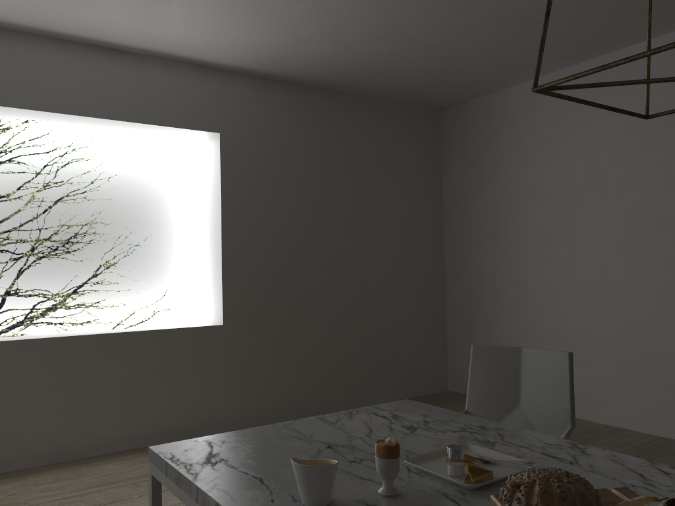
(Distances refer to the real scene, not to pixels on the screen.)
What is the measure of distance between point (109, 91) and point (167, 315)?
59.3 inches

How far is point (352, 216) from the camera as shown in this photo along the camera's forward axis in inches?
174

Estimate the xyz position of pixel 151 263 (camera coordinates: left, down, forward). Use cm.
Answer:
(126, 7, 397)

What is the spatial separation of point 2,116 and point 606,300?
3.82 m

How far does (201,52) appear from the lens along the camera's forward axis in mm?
3566

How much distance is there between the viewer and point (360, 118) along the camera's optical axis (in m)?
4.50

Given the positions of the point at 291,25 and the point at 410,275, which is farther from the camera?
the point at 410,275

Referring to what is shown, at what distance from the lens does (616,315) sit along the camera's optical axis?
12.1ft

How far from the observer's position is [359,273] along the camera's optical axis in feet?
14.6

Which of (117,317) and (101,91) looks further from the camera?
(117,317)

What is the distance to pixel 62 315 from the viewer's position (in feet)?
12.0

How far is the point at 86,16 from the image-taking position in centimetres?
304

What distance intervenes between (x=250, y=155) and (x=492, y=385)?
8.13 feet

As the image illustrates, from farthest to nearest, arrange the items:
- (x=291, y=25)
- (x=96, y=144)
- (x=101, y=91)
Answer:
(x=96, y=144)
(x=101, y=91)
(x=291, y=25)

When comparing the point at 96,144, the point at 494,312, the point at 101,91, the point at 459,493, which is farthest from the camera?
the point at 494,312

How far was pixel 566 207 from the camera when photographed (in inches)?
157

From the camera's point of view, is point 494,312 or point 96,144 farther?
point 494,312

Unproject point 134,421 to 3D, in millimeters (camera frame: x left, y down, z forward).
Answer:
(1207, 1000, 3469)

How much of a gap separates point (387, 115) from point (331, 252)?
1.23m

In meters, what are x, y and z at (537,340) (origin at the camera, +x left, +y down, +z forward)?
(-1.43, 0.62, 4.18)

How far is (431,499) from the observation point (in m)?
1.11

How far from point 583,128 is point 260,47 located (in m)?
2.16

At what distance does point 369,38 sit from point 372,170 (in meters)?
1.29
